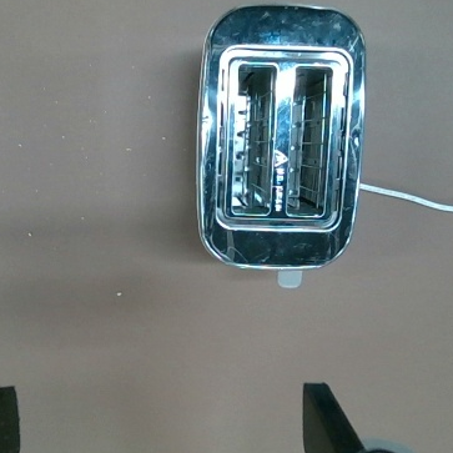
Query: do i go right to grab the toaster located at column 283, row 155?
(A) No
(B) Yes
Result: B
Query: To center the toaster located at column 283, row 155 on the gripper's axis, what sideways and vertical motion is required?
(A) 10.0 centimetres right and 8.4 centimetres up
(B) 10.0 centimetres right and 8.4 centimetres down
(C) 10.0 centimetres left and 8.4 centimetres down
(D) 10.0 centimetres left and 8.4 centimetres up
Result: A
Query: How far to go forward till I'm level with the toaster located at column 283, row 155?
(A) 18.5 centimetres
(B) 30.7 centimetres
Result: B
